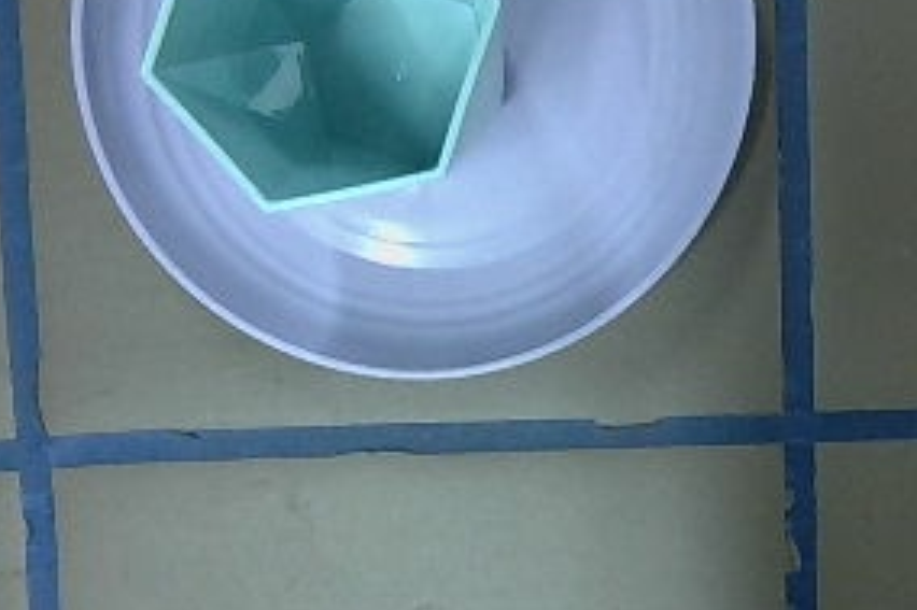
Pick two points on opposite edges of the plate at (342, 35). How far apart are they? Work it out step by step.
Physical span ≈ 20.2 cm
Edges: (72, 35), (753, 35)
Apparent span = 753 − 72 = 681 px
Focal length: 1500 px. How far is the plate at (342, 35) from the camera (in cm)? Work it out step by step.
Depth = focal length × physical span / apparent span = 1500 × 20.2 / 681 = 44.5 cm
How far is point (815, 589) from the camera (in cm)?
48.1
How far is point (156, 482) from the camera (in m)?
0.478
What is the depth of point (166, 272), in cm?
47.3
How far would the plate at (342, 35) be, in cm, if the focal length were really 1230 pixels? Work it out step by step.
Depth = focal length × physical span / apparent span = 1230 × 20.2 / 681 = 36.5 cm
